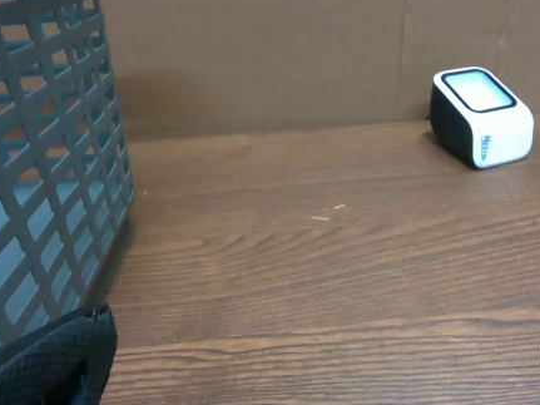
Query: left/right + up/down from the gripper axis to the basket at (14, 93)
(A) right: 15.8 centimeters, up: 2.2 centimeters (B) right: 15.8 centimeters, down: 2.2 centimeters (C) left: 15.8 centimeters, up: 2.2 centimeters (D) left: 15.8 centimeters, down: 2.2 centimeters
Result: C
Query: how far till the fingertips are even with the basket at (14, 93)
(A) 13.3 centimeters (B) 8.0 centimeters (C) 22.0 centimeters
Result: A
